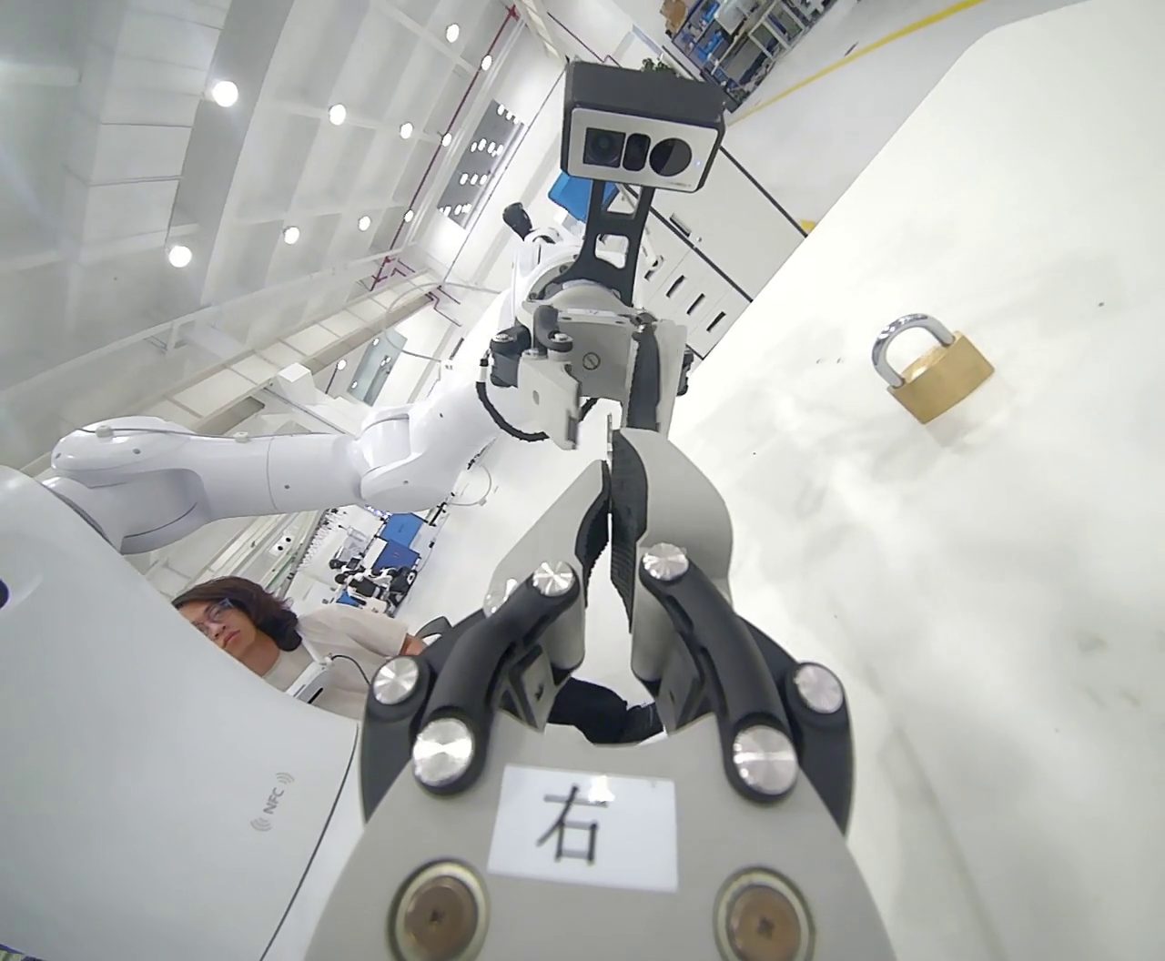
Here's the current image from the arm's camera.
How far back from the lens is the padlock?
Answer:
roughly 220 millimetres
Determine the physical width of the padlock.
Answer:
roughly 55 millimetres
